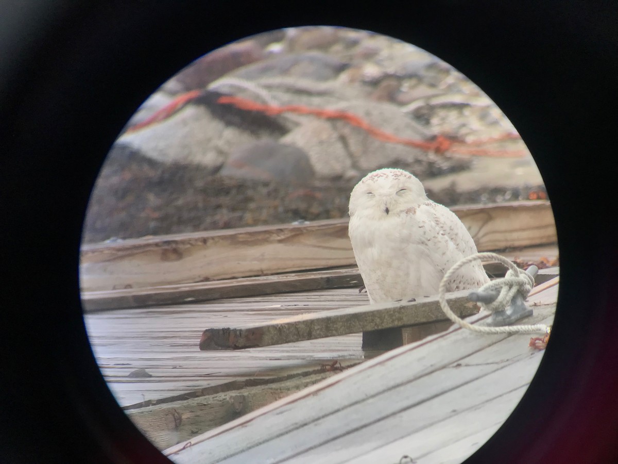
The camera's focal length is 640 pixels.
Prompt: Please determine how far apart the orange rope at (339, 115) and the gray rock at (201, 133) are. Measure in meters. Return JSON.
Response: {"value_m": 0.43}

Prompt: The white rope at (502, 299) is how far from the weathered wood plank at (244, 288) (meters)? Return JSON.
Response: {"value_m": 0.79}

